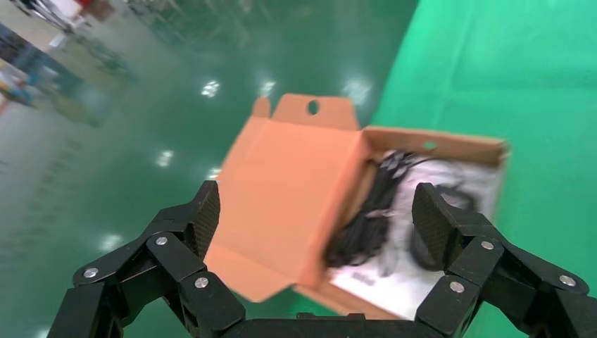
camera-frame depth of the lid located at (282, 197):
45.4 centimeters
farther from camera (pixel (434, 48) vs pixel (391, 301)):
pixel (434, 48)
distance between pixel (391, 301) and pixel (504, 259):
27.6 centimeters
